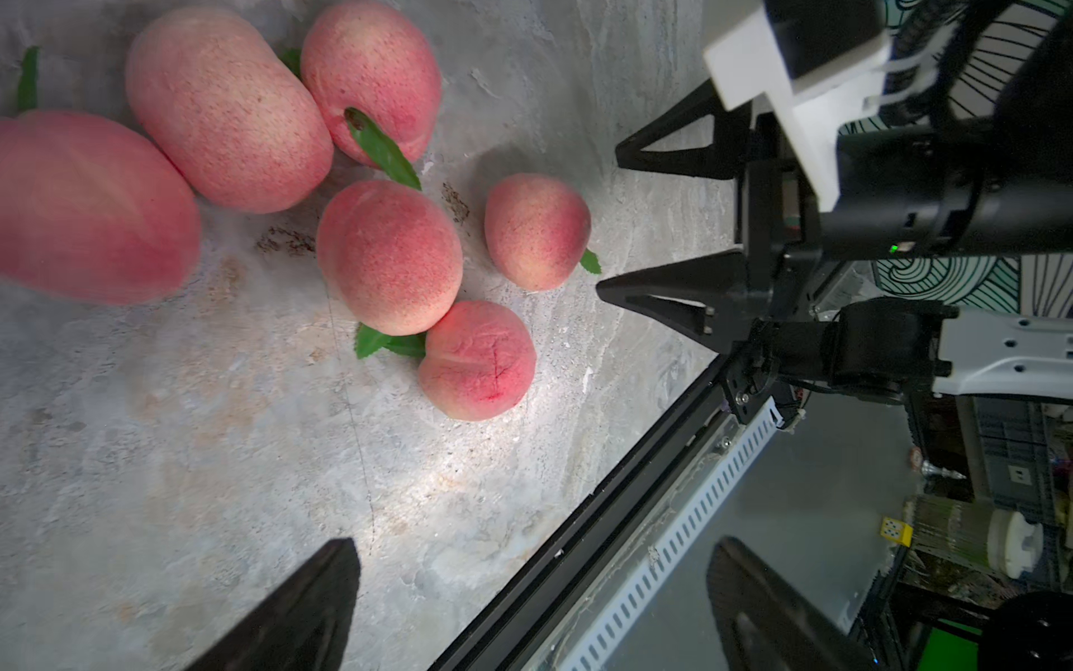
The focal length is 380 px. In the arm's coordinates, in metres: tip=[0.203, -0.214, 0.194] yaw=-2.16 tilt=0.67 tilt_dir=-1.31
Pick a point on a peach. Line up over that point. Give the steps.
Peach: at (221, 103)
Going straight down, the gripper lands at: (403, 423)
Gap right in the image ≈ -0.087 m
Gap up in the image ≈ 0.149 m
Image right, in the arm's axes = (cos(yaw), sin(yaw)) = (cos(-2.16), sin(-2.16)) = (-0.556, -0.831)
Image up, in the arm's axes = (-sin(yaw), cos(yaw)) = (0.831, -0.556)
Move = gap right × image right + gap up × image up = -0.087 × (-0.556, -0.831) + 0.149 × (0.831, -0.556) = (0.172, -0.011) m
New position = tip + move = (0.203, -0.214) + (0.172, -0.011) = (0.375, -0.225) m
Length of the move = √(0.172² + (-0.011)²) = 0.172 m
Lined up to begin with (within 0.02 m)? 0.172 ≥ 0.02, so no
